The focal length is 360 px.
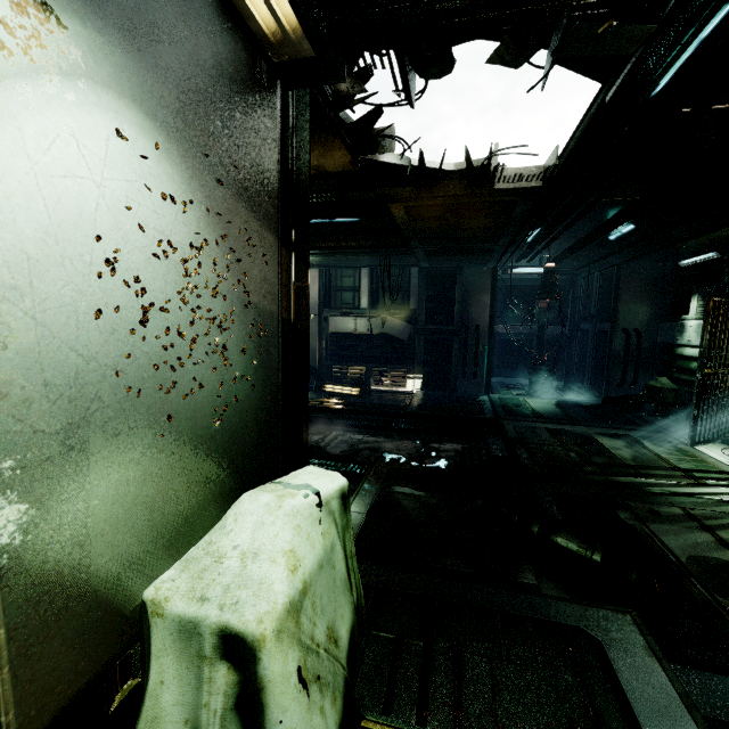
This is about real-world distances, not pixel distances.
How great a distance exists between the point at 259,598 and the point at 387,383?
12.3 m

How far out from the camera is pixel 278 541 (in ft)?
4.03

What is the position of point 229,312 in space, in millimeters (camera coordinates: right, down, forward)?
(-615, -236, 1661)

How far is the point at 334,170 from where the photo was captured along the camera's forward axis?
4777 mm

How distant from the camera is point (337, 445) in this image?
9172 mm

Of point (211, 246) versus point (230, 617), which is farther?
point (211, 246)

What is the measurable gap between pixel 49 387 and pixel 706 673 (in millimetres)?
4091

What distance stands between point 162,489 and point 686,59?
5.60m

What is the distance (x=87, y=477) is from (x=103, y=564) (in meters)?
0.32

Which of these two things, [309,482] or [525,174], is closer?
[309,482]

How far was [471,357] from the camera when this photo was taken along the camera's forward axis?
12.5 m

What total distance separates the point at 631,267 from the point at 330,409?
10.1 m

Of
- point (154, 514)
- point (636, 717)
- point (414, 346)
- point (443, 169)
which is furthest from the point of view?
point (414, 346)

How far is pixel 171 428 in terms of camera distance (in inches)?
58.9

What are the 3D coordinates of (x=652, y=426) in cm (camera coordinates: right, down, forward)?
(695, 150, 881)

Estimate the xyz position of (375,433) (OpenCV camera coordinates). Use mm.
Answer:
(282, 1799, 9516)

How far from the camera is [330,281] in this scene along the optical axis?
1346 cm

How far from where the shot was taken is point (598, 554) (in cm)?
332

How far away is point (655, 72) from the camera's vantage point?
10.6ft

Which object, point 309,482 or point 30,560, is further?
point 309,482

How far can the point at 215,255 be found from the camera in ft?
5.62

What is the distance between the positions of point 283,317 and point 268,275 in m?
0.31

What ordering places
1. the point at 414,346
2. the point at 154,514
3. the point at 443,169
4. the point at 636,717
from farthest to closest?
the point at 414,346 > the point at 443,169 > the point at 636,717 > the point at 154,514
